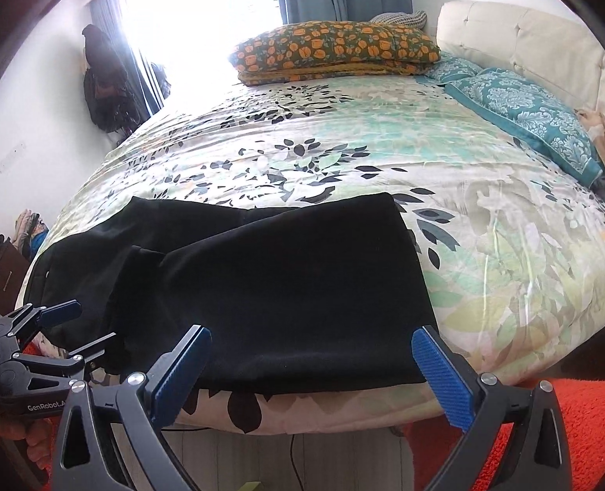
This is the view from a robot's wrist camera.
<question>Point to a floral cover, then give the depth in cm.</question>
<answer>346,154, 37.5 cm</answer>
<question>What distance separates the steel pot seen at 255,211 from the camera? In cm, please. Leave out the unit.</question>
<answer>Can't see any steel pot.</answer>
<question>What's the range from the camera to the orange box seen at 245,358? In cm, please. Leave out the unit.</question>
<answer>No orange box in this image.</answer>
<question>Where in the image can you see a folded orange-flowered blanket?</question>
<answer>338,52</answer>
